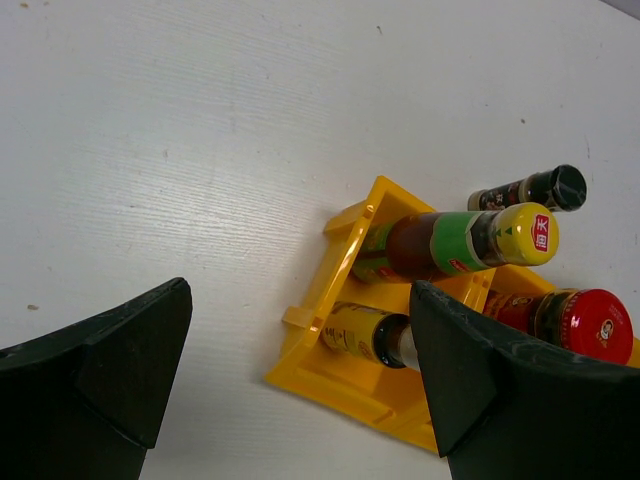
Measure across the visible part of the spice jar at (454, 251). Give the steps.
Actual span ≈ 3.9 cm
Edge pixels: (451, 212), (457, 274)
Apparent span = √((457 − 451)² + (274 − 212)²) = 62 px
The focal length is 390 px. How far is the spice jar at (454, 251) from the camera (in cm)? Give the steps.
Distance from the camera = focal length × actual span / apparent span = 390 × 3.9 / 62 = 24.5 cm
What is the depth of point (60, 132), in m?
0.30
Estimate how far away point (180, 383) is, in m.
0.31
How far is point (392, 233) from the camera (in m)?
0.29
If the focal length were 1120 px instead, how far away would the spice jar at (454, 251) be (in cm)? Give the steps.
Distance from the camera = focal length × actual span / apparent span = 1120 × 3.9 / 62 = 70.5 cm
